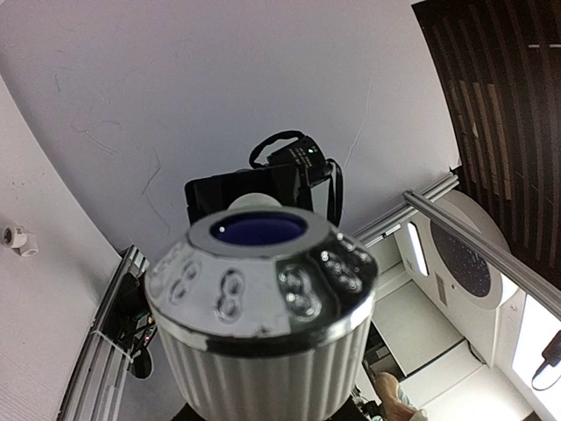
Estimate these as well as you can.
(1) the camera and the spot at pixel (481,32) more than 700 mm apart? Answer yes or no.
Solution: Yes.
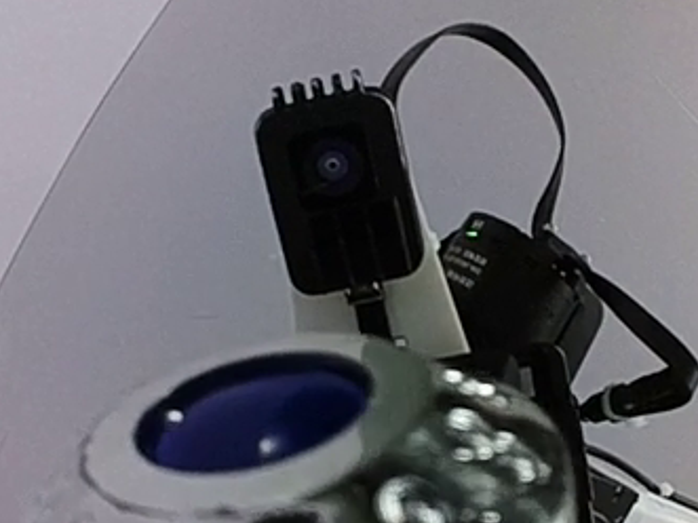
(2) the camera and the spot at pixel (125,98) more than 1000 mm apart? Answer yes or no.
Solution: No.
